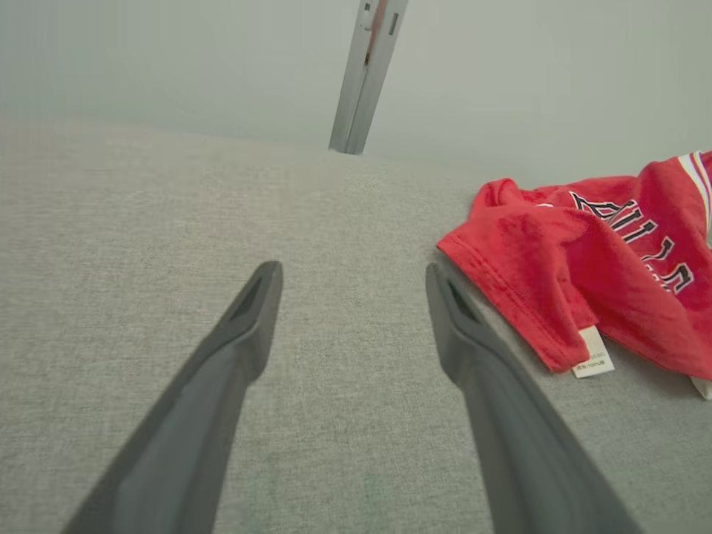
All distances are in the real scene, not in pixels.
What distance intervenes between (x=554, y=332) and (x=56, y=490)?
0.899ft

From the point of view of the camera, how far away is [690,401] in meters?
0.27

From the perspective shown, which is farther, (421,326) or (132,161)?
(132,161)

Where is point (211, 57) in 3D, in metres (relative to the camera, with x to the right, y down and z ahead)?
(-0.241, -0.352, 0.581)

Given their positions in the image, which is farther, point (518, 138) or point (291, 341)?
point (518, 138)

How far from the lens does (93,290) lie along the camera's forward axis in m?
0.20

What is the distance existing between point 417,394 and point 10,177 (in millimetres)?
326

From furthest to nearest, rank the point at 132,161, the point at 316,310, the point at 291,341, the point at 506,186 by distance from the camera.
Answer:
the point at 506,186 > the point at 132,161 > the point at 316,310 > the point at 291,341

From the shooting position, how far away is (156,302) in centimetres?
20.3

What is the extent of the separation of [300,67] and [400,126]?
0.755ft

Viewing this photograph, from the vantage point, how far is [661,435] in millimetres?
237

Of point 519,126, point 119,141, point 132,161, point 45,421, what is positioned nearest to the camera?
point 45,421

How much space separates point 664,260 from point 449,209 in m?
0.20

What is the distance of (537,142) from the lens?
82.8cm

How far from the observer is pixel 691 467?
228mm

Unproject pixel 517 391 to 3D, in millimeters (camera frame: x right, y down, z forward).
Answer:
(30, 23, 68)

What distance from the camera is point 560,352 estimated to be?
0.24 m

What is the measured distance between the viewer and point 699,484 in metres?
0.22

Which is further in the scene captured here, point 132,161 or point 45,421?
point 132,161

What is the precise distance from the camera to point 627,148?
893mm

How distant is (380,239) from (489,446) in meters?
0.24

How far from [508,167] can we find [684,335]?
68.6 cm

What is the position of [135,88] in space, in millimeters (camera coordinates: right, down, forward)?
(-376, -305, 586)
